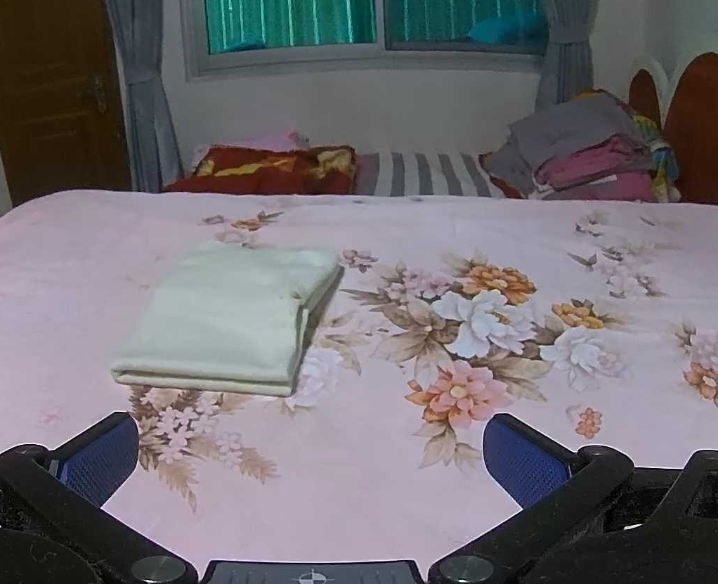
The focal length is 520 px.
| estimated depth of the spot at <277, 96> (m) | 2.187 |
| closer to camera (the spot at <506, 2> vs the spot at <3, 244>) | spot at <3, 244> |
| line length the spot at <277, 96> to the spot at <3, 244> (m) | 1.667 |
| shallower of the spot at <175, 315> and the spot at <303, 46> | spot at <175, 315> |
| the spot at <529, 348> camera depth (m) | 0.515 |
